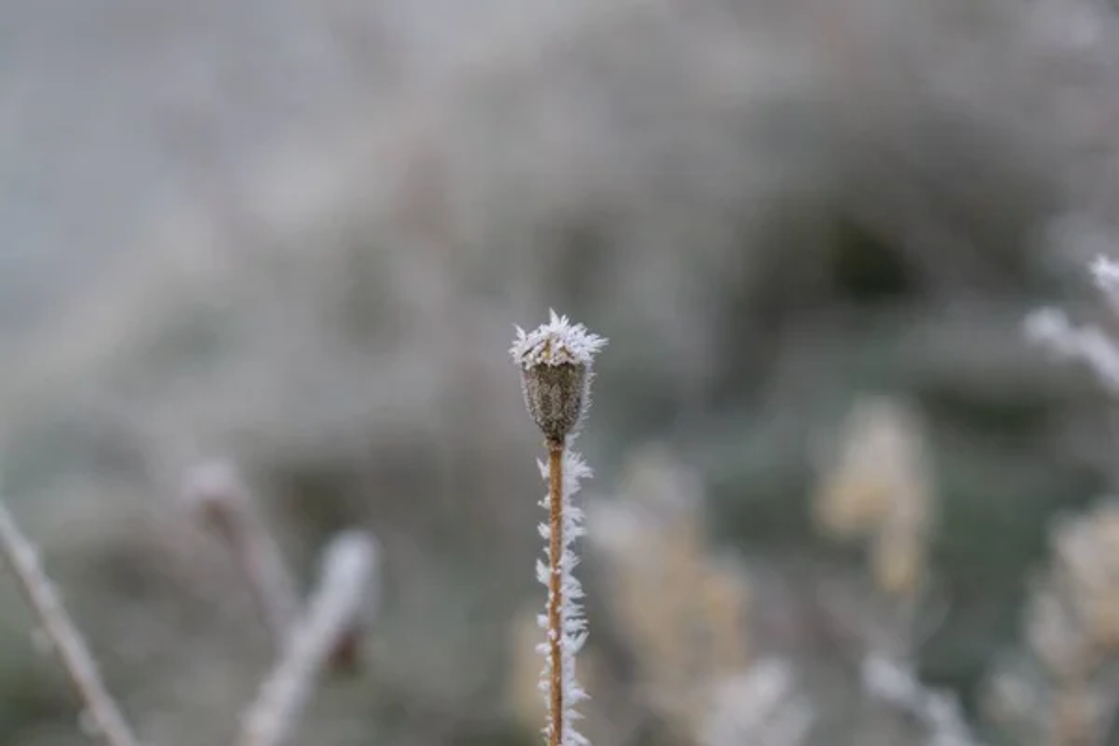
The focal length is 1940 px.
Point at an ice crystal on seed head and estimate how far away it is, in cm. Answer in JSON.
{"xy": [556, 373], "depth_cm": 28.0}
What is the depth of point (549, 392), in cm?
28.0
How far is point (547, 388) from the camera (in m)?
0.280
